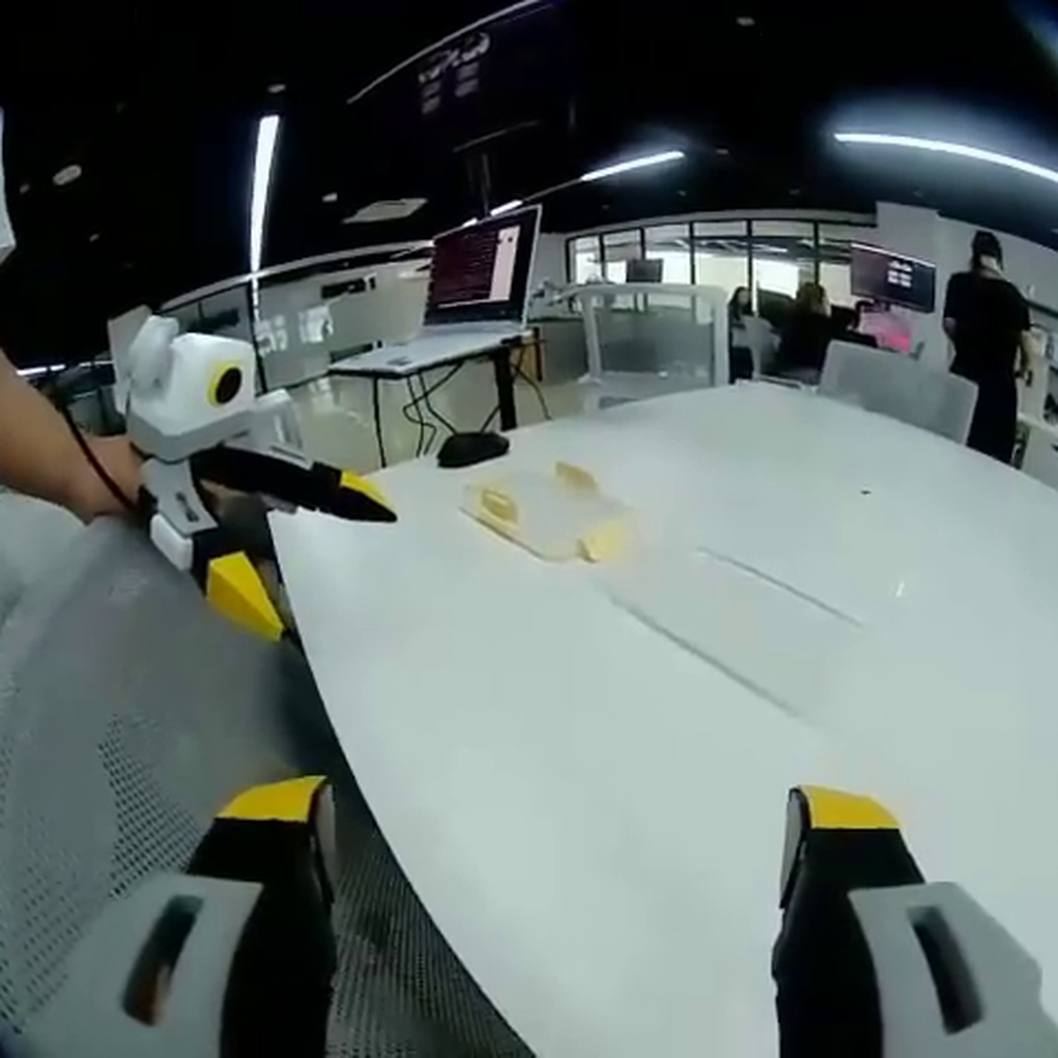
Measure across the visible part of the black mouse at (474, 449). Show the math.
Actual size ≈ 8.9 cm
Edge pixels: (439, 449), (505, 449)
Apparent size = 505 − 439 = 66 px
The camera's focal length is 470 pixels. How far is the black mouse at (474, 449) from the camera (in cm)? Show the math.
Distance = focal length × actual size ÷ apparent size = 470 × 8.9 ÷ 66 = 63.4 cm
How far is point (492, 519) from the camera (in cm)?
42.7
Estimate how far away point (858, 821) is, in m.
0.071
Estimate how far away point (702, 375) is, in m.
1.259
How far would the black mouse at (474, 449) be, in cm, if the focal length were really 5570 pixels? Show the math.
Distance = focal length × actual size ÷ apparent size = 5570 × 8.9 ÷ 66 = 751.1 cm
